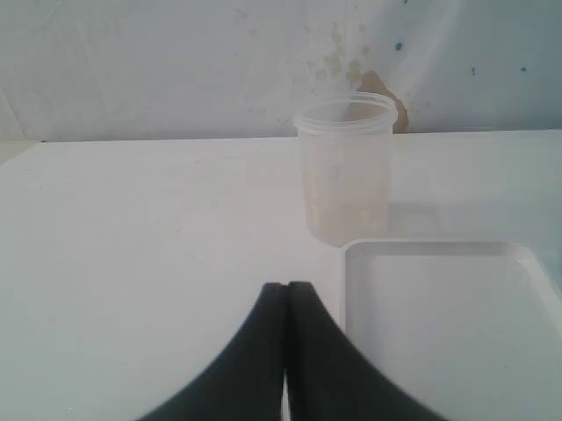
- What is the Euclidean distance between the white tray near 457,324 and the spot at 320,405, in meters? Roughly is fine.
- 0.32 meters
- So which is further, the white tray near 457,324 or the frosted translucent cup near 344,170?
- the frosted translucent cup
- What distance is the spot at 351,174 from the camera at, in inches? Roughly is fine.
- 16 inches
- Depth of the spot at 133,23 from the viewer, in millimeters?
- 678 millimeters
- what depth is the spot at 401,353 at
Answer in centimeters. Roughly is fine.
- 33 centimeters
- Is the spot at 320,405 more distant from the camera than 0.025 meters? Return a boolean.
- true
